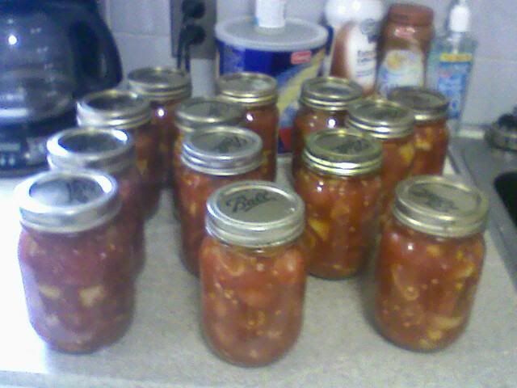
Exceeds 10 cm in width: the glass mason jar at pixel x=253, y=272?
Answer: no
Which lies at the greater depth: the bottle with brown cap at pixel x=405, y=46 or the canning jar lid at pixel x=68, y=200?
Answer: bottle with brown cap
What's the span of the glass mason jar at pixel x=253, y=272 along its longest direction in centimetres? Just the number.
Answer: 13.8
